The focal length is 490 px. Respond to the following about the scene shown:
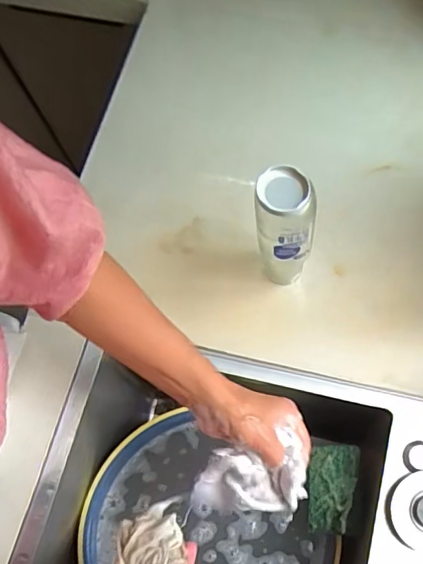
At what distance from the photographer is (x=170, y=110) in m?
0.80

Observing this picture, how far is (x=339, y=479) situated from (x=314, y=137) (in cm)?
45.0

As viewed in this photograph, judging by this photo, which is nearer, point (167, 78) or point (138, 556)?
point (138, 556)

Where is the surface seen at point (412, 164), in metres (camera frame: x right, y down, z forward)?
(0.278, -0.154, 0.670)

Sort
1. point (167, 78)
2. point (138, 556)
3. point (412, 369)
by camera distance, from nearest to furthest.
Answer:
point (138, 556) → point (412, 369) → point (167, 78)

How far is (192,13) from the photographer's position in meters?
0.82

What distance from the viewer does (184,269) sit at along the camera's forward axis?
64.9 cm

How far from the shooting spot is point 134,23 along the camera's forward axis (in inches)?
34.84

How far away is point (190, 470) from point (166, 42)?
0.63m

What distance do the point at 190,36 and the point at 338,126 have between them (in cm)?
27.1

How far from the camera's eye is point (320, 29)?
2.584 feet

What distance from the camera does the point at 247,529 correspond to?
595mm

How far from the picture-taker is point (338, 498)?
54.8cm

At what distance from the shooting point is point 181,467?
0.64 metres

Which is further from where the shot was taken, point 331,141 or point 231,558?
point 331,141

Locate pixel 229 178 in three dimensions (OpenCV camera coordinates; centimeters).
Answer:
(3.5, -13.6, 73.5)

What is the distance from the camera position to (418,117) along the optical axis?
0.68 meters

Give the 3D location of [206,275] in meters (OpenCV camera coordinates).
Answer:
(0.001, -0.001, 0.643)

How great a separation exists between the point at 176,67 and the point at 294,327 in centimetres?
44.3

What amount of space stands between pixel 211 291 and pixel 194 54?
37.0 centimetres

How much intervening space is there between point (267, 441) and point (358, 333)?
0.702ft

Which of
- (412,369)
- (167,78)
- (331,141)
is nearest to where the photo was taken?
(412,369)
